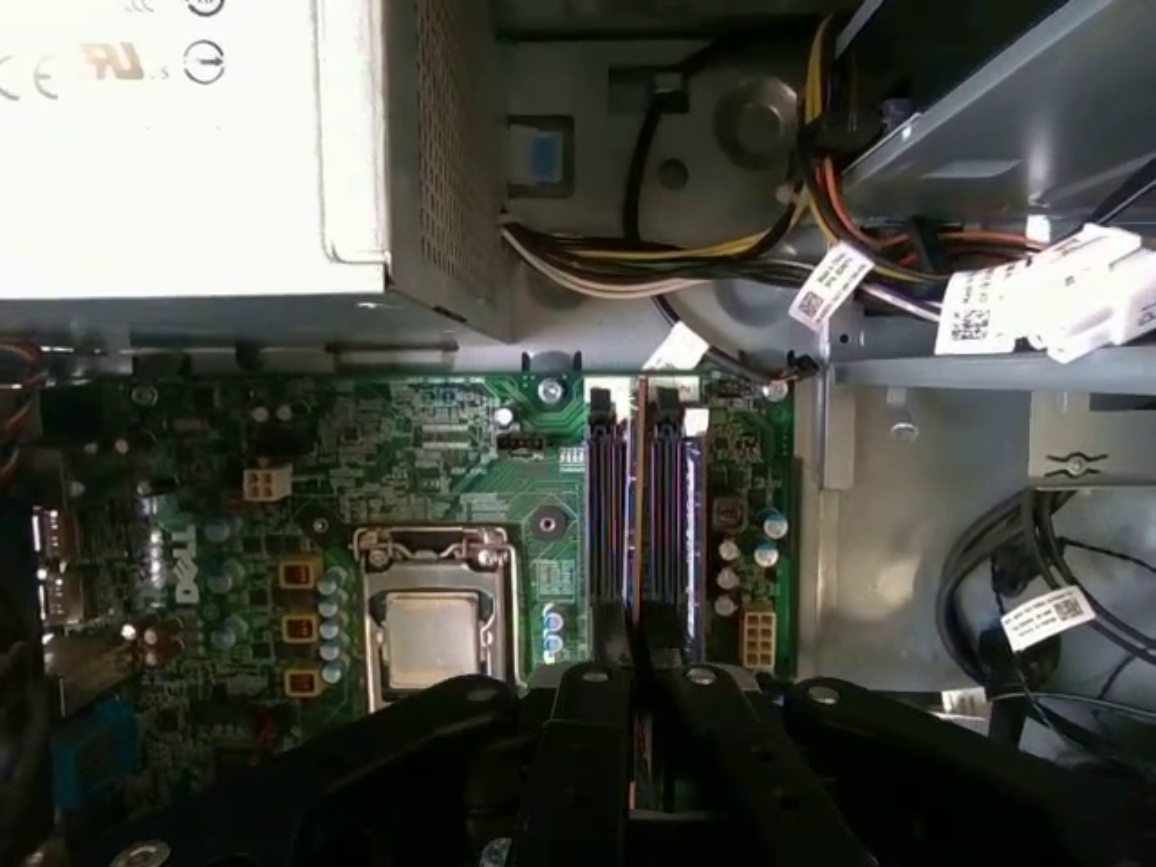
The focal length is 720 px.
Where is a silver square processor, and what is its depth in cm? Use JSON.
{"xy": [430, 627], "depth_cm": 23.3}
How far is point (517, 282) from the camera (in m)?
0.236
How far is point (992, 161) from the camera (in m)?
0.162
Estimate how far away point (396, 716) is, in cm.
10.5
